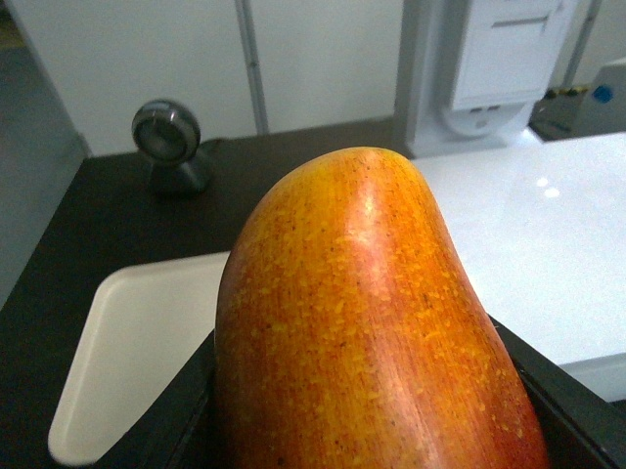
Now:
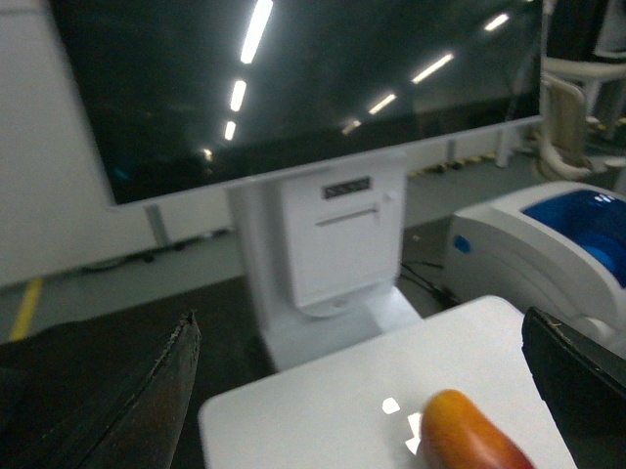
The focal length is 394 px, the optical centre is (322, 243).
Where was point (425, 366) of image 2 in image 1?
[561, 170]
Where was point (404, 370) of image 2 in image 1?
[541, 170]
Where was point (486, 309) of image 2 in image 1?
[624, 140]
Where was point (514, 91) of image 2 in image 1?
out of view
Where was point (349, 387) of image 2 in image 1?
[492, 173]
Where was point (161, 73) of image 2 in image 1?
out of view
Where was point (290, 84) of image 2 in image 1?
out of view
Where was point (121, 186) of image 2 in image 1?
out of view
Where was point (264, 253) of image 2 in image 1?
[434, 53]
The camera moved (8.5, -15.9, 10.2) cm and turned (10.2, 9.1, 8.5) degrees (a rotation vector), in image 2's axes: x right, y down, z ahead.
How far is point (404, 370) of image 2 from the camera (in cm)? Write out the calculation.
Match in image 1: (541, 170)
Lens distortion: small
Without the rotation = (541, 170) rotated by (-10.2, -9.1, -8.5) degrees = (455, 219)
Shift in y = 219 - 370 = -151 px
Pixels from centre = 219 - 243 = -24 px
Depth = (focal length × move down - pixels from centre × move ahead) / shift = (394 × (-15.9) - (-24) × 10.2) / (-151) = (-6264.6 - (-244.8)) / (-151) = -6019.8 / (-151) = 39.9 cm
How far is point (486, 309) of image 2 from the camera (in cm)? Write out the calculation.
Match in image 1: (624, 140)
Lens distortion: small
Without the rotation = (624, 140) rotated by (-10.2, -9.1, -8.5) degrees = (516, 185)
Shift in y = 185 - 309 = -124 px
Pixels from centre = 185 - 243 = -58 px
Depth = (focal length × move down - pixels from centre × move ahead) / shift = (394 × (-15.9) - (-58) × 10.2) / (-124) = (-6264.6 - (-591.6)) / (-124) = -5673 / (-124) = 45.8 cm
